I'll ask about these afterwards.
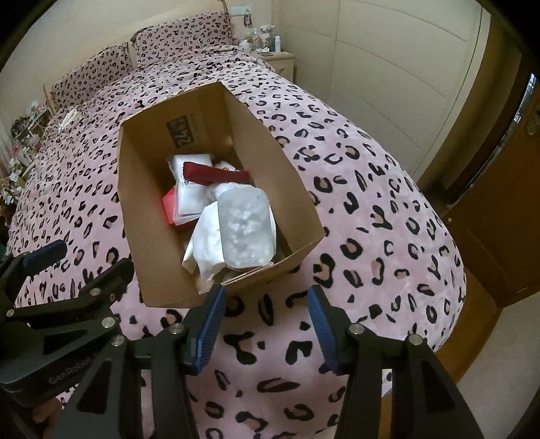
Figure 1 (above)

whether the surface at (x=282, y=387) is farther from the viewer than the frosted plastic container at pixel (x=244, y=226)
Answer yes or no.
yes
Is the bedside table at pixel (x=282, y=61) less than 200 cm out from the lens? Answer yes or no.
yes
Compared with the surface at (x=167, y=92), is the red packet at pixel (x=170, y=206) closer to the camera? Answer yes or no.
yes
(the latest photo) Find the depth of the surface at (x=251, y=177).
roughly 27.4 cm
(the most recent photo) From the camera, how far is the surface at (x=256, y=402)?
roughly 20.3 cm
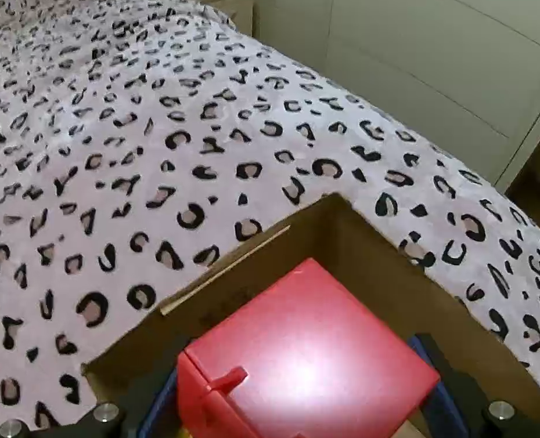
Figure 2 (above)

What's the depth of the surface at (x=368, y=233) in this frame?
roughly 16.8 cm
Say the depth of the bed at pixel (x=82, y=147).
roughly 46.3 cm
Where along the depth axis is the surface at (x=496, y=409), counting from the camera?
roughly 6.4 cm
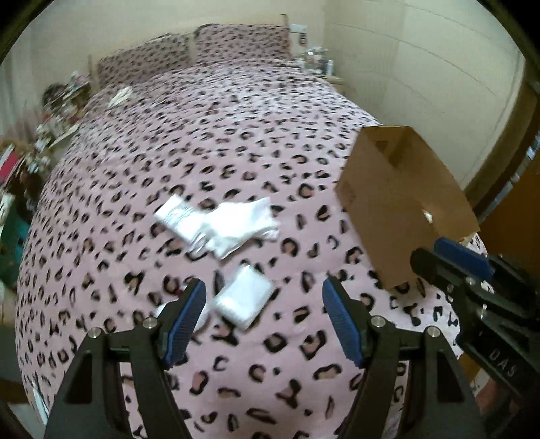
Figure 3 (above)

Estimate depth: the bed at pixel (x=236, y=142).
roughly 51.1 cm
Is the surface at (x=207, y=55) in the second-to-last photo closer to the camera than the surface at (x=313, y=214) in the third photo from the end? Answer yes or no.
no
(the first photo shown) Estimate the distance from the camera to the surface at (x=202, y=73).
roughly 68.6 cm
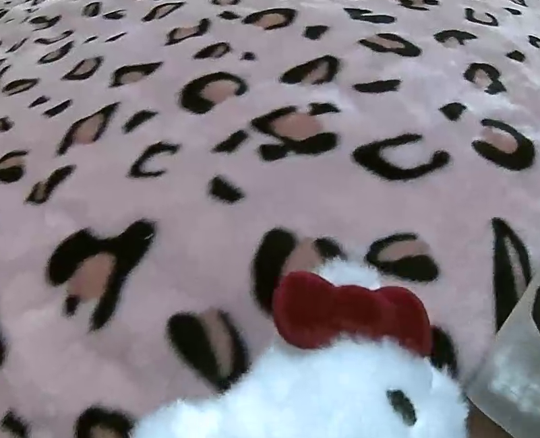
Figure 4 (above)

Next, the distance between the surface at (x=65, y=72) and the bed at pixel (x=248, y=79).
roughly 14.0 cm
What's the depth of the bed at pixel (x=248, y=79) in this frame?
roughly 21.5 cm
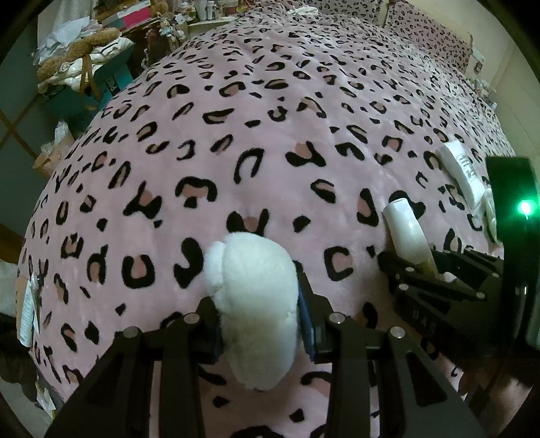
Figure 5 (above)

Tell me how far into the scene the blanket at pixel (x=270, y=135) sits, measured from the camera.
roughly 19.8 cm
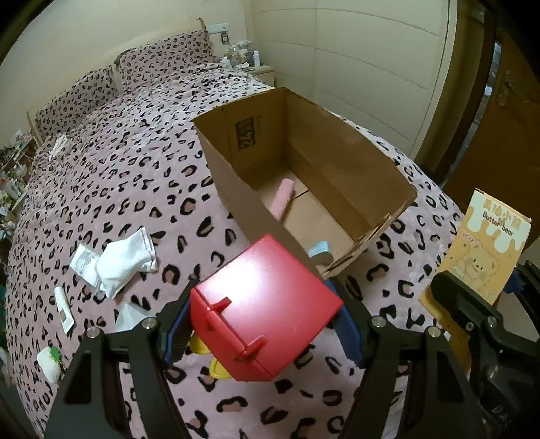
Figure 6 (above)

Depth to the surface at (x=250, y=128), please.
roughly 27.9 cm
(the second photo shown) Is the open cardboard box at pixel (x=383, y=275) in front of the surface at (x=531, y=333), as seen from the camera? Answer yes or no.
yes
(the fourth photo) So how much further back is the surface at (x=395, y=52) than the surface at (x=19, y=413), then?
roughly 10.9 cm
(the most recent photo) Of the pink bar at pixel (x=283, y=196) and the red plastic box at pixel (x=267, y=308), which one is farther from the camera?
the pink bar
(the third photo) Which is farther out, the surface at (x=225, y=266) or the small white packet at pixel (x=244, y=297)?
the surface at (x=225, y=266)
